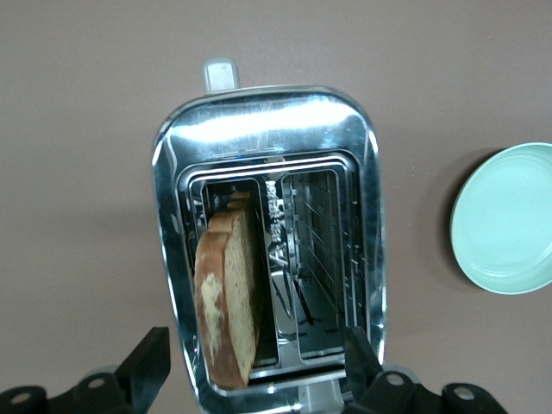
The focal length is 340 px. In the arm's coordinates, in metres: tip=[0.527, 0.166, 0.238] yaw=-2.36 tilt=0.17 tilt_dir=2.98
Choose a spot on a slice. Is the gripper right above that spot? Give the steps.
Slice: pixel (228, 302)
Going straight down, the gripper lands at: (253, 270)
Gap right in the image: about -0.015 m
Gap up in the image: about 0.006 m, ignoring height (the point only appears below the landing spot because of the viewpoint)
Image right, in the arm's axes = (cos(yaw), sin(yaw)) = (cos(-2.36), sin(-2.36)) = (-0.710, -0.704)
Image up, in the arm's axes = (-sin(yaw), cos(yaw)) = (0.704, -0.710)
Move = gap right * image right + gap up * image up = -0.015 * (-0.710, -0.704) + 0.006 * (0.704, -0.710) = (0.015, 0.006) m
Target = tip + move = (0.527, 0.166) + (0.015, 0.006) = (0.542, 0.172) m
Length of the move = sqrt(0.015^2 + 0.006^2) = 0.016 m
Lined up (within 0.02 m)? 0.016 < 0.02, so yes
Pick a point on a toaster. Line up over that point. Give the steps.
Toaster: pixel (294, 146)
Going straight down, the gripper lands at: (253, 270)
Gap right in the image: about 0.029 m
Gap up in the image: about 0.090 m
Image right, in the arm's axes = (cos(yaw), sin(yaw)) = (cos(-2.36), sin(-2.36)) = (-0.710, -0.704)
Image up, in the arm's axes = (-sin(yaw), cos(yaw)) = (0.704, -0.710)
Move = gap right * image right + gap up * image up = 0.029 * (-0.710, -0.704) + 0.090 * (0.704, -0.710) = (0.043, -0.084) m
Target = tip + move = (0.527, 0.166) + (0.043, -0.084) = (0.570, 0.082) m
Length of the move = sqrt(0.043^2 + (-0.084)^2) = 0.094 m
Lined up before the move (within 0.02 m)? 0.094 >= 0.02, so no
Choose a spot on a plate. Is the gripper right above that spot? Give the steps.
Plate: pixel (501, 224)
Going straight down, the gripper lands at: (253, 270)
Gap right in the image: about 0.331 m
Gap up in the image: about -0.024 m, ignoring height (the point only appears above the landing spot because of the viewpoint)
Image right, in the arm's axes = (cos(yaw), sin(yaw)) = (cos(-2.36), sin(-2.36)) = (-0.710, -0.704)
Image up, in the arm's axes = (-sin(yaw), cos(yaw)) = (0.704, -0.710)
Move = gap right * image right + gap up * image up = 0.331 * (-0.710, -0.704) + (-0.024) * (0.704, -0.710) = (-0.252, -0.216) m
Target = tip + move = (0.527, 0.166) + (-0.252, -0.216) = (0.275, -0.050) m
Length of the move = sqrt((-0.252)^2 + (-0.216)^2) = 0.332 m
Lined up (within 0.02 m)? 0.332 >= 0.02, so no
